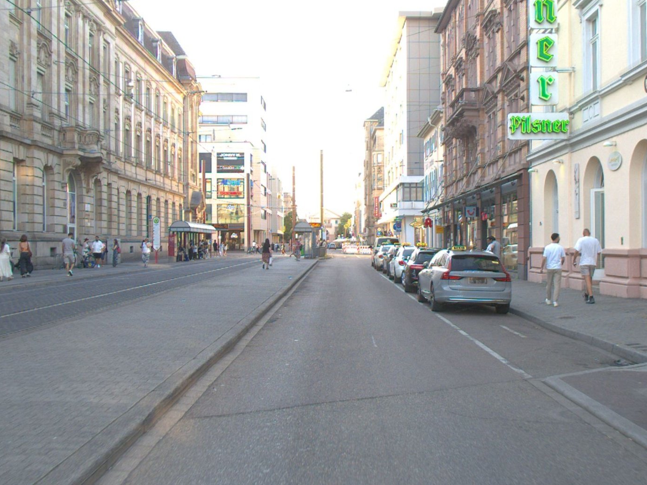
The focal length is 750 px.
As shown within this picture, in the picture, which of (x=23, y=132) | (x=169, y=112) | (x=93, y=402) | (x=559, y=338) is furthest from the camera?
(x=169, y=112)

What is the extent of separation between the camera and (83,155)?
44.3 metres

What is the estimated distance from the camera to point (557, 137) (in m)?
23.4

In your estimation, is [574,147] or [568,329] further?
[574,147]

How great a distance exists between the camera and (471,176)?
137ft

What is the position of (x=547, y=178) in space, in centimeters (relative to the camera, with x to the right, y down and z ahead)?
(790, -216, 2636)

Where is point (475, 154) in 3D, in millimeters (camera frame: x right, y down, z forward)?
(8234, -4543, 40533)

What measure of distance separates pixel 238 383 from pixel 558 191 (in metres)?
20.5

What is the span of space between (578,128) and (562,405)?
17.2 m

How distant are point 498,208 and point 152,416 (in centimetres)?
2870

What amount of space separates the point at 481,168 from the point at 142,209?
36.5 meters

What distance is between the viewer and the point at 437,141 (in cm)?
5508

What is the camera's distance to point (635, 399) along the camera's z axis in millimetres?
7508

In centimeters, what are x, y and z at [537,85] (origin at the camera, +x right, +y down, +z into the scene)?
(673, -469, 2347)

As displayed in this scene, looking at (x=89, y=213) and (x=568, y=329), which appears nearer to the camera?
(x=568, y=329)

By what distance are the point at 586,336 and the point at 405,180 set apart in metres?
65.0

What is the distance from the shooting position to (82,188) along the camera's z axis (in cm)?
4758

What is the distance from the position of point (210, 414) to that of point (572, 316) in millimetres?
11288

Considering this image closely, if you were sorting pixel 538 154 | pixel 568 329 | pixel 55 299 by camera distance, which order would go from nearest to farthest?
pixel 568 329 < pixel 55 299 < pixel 538 154

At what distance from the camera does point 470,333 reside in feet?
44.7

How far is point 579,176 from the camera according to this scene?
22928 mm

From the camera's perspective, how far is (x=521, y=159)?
30196 mm
